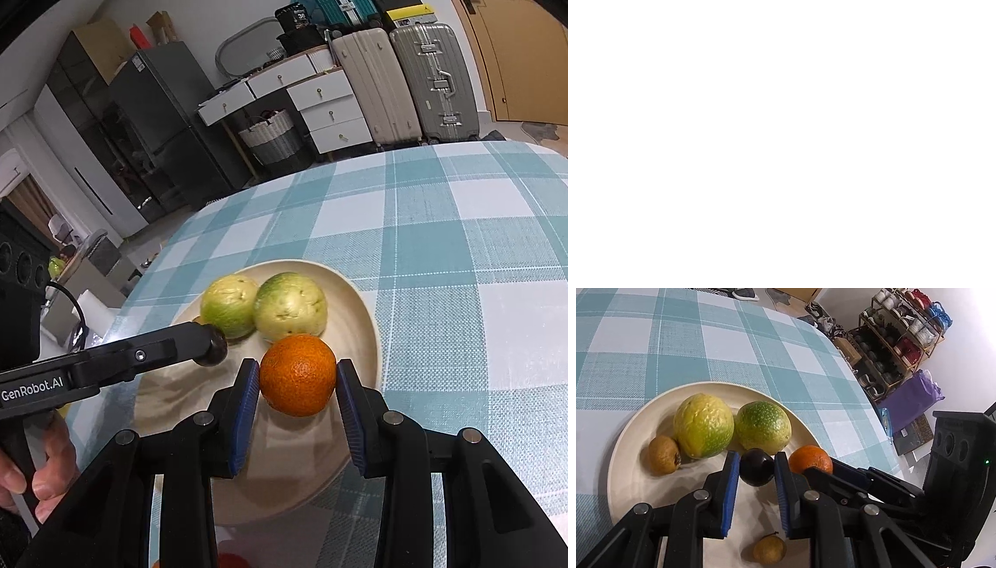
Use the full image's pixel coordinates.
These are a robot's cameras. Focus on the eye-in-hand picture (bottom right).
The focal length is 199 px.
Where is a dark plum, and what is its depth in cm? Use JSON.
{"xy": [757, 471], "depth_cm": 12.2}
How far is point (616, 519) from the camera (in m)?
0.08
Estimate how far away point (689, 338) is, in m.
0.24
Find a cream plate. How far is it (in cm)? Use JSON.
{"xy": [633, 430], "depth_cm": 12.4}
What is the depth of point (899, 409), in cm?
118.8
